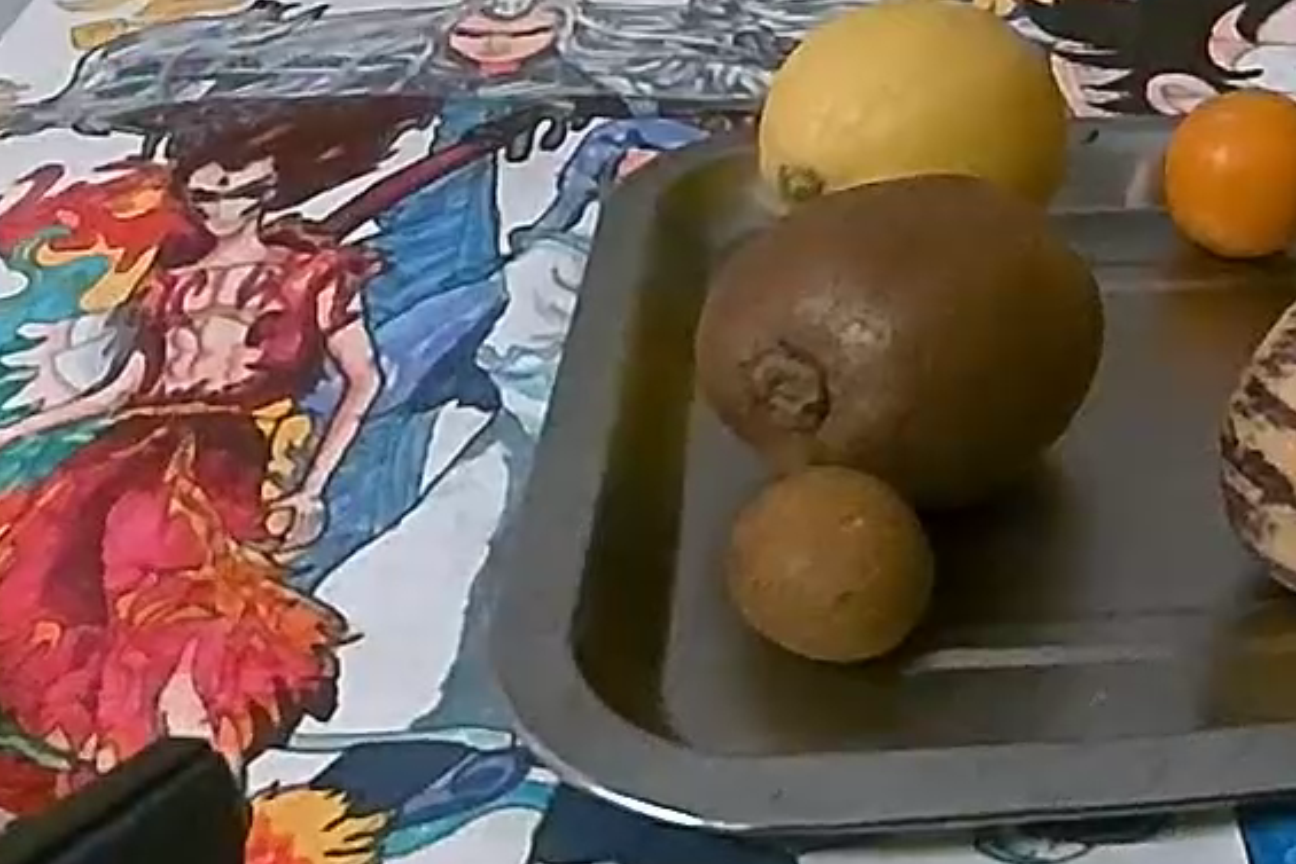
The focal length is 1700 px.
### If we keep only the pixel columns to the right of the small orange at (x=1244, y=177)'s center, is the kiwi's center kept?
No

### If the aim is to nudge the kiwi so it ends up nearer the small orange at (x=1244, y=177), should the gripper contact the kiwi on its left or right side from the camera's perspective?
Left

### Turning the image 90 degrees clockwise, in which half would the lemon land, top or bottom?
Bottom

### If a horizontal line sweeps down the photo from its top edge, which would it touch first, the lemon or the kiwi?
The lemon

